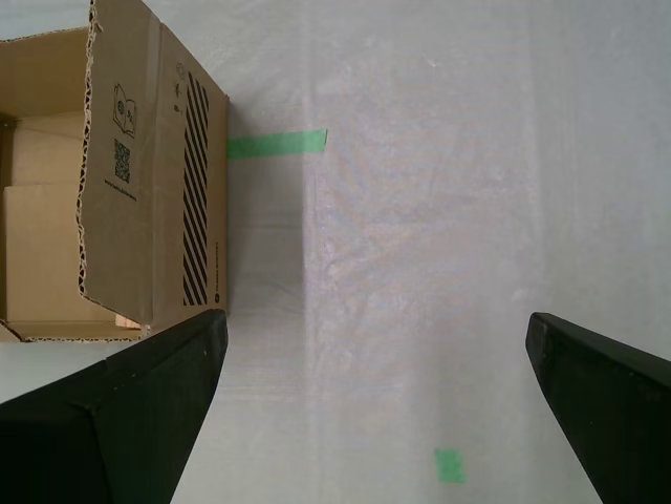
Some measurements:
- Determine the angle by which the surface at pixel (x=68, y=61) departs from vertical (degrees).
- Approximately 1°.
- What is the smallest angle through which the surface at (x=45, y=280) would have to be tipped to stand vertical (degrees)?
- Approximately 89°.
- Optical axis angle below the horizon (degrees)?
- Approximately 80°.
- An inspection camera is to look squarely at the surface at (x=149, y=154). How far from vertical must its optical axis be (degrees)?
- Approximately 82°.
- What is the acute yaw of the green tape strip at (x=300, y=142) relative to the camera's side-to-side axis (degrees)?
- Approximately 2°.
